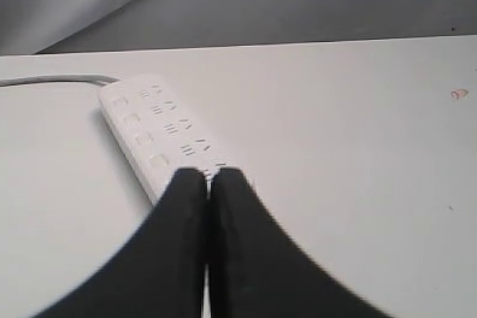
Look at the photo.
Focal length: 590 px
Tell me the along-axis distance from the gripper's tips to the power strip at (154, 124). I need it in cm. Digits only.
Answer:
38.3
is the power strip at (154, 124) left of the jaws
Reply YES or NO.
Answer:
YES.
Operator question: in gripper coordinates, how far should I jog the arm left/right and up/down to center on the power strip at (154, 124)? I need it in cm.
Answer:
3.9 left; 15.3 down
